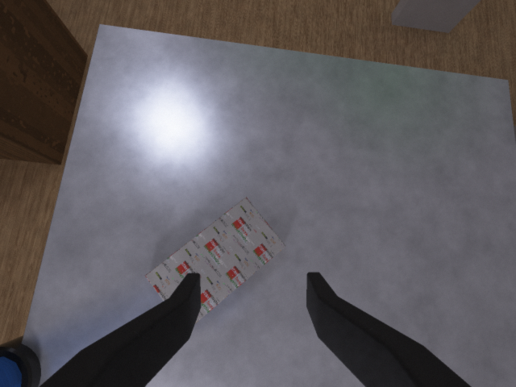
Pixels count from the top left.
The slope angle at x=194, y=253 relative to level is 0 deg.
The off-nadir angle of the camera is 13 deg.
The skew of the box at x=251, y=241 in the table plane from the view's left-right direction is 39 deg.
